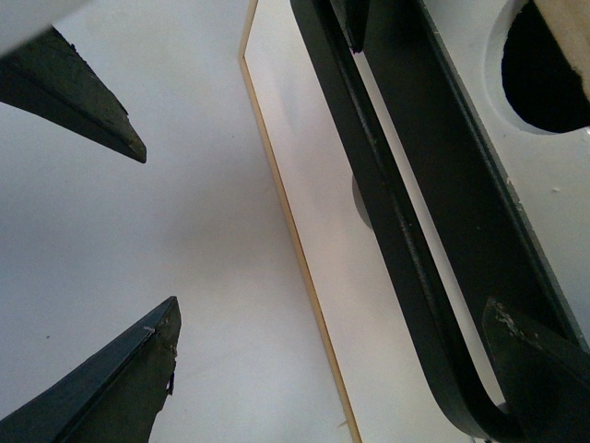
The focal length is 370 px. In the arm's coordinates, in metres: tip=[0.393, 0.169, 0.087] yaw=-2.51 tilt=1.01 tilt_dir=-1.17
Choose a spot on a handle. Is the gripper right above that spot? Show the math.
Handle: at (407, 231)
Spot straight below the gripper: (226, 357)
Error right in the picture ≈ 0.014 m
Error up in the picture ≈ 0.017 m
Picture right, in the arm's axes = (cos(yaw), sin(yaw)) = (cos(-2.51), sin(-2.51)) = (-0.807, -0.590)
Picture up, in the arm's axes = (-sin(yaw), cos(yaw)) = (0.590, -0.807)
Move = error right × picture right + error up × picture up = 0.014 × (-0.807, -0.590) + 0.017 × (0.590, -0.807) = (-0.001, -0.022) m
Target = tip + move = (0.393, 0.169) + (-0.001, -0.022) = (0.392, 0.147) m
Distance to move = √((-0.001)² + (-0.022)²) = 0.022 m
Lined up (within 0.02 m)? 0.022 ≥ 0.02, so no
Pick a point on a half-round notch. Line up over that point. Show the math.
Half-round notch: at (552, 65)
Spot straight below the gripper: (226, 357)
Error right in the picture ≈ 0.037 m
Error up in the picture ≈ 0.051 m
Picture right, in the arm's axes = (cos(yaw), sin(yaw)) = (cos(-2.51), sin(-2.51)) = (-0.807, -0.590)
Picture up, in the arm's axes = (-sin(yaw), cos(yaw)) = (0.590, -0.807)
Move = error right × picture right + error up × picture up = 0.037 × (-0.807, -0.590) + 0.051 × (0.590, -0.807) = (0.000, -0.063) m
Target = tip + move = (0.393, 0.169) + (0.000, -0.063) = (0.393, 0.106) m
Distance to move = √(0.000² + (-0.063)²) = 0.063 m
Lined up before moving (within 0.02 m)? 0.063 ≥ 0.02, so no
